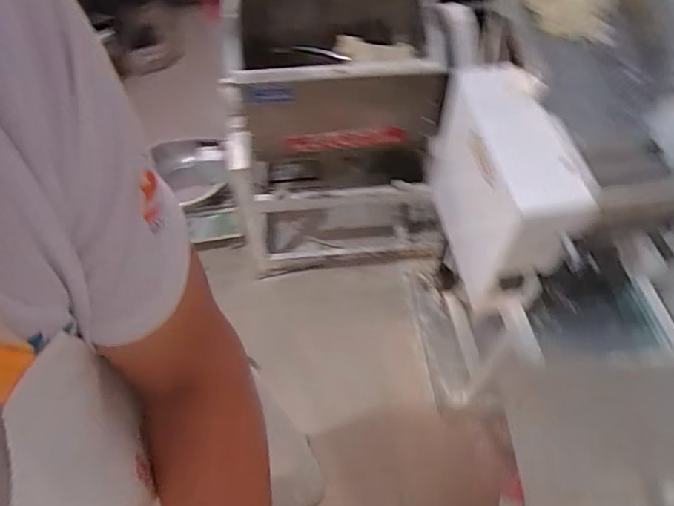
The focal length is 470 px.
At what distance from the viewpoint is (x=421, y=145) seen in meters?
1.517

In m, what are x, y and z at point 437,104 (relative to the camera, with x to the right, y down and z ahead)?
(0.286, -0.414, 1.333)

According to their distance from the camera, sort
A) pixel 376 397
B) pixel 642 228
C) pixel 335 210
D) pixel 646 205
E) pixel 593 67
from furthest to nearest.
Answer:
pixel 335 210
pixel 376 397
pixel 593 67
pixel 642 228
pixel 646 205

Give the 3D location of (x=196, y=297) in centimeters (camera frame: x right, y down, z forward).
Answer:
(-10.5, 3.4, 36.2)

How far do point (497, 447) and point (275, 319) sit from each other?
2.959 ft

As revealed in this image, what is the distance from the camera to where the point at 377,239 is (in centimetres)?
182.7

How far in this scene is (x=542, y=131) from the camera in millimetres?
835

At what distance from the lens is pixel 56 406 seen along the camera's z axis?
0.253 metres

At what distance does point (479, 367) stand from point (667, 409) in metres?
0.623

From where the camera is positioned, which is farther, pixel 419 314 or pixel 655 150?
pixel 419 314

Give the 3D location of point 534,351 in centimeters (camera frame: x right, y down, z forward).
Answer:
(44.1, 21.9, 101.2)

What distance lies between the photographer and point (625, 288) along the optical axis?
1108mm

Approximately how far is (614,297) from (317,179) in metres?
1.341

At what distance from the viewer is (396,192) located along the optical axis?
153.0cm

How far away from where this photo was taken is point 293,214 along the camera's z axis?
1938 millimetres

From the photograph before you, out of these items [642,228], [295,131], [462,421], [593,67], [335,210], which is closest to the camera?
[642,228]

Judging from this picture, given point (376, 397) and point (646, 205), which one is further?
point (376, 397)

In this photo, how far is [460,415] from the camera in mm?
1505

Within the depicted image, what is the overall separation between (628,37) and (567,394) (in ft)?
2.576

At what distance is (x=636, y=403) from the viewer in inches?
37.91

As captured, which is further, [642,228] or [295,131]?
[295,131]

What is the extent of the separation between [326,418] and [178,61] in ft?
4.383

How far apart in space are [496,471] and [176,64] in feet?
5.555
